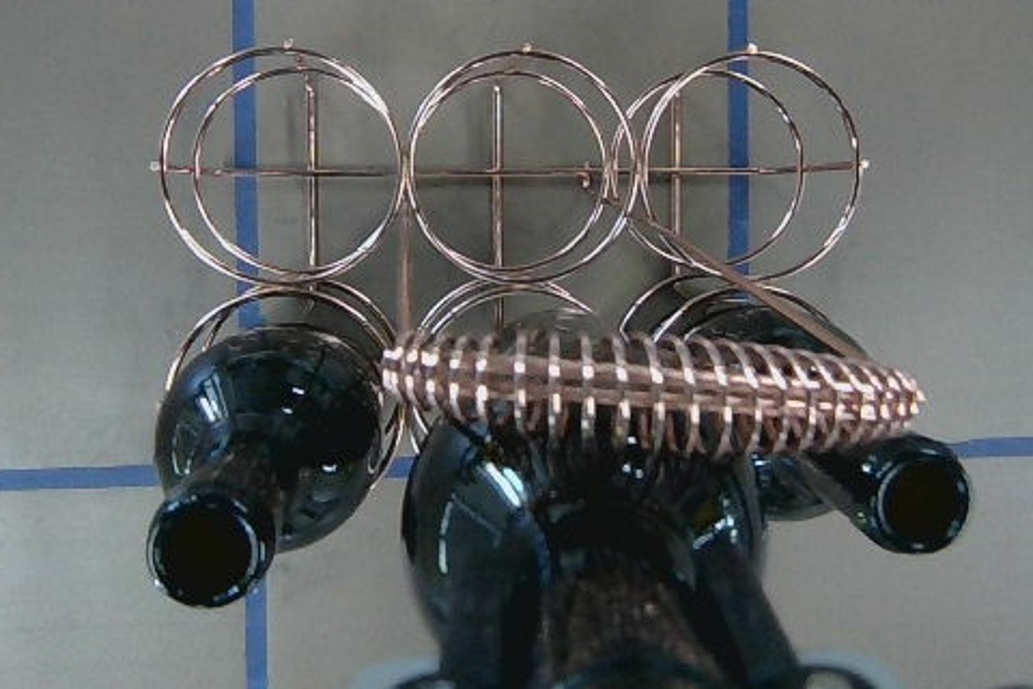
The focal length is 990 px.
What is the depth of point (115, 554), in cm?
46.8
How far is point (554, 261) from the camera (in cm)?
48.1
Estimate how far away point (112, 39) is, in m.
0.456
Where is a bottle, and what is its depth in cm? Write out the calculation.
Pixel: (270, 420)
Edge pixels: (156, 466), (377, 466)
Span in pixels = 377 - 156 = 221 px
Real span ≈ 7.0 cm
Depth = focal length × real span / span in pixels = 990 × 7.0 / 221 = 31.4 cm
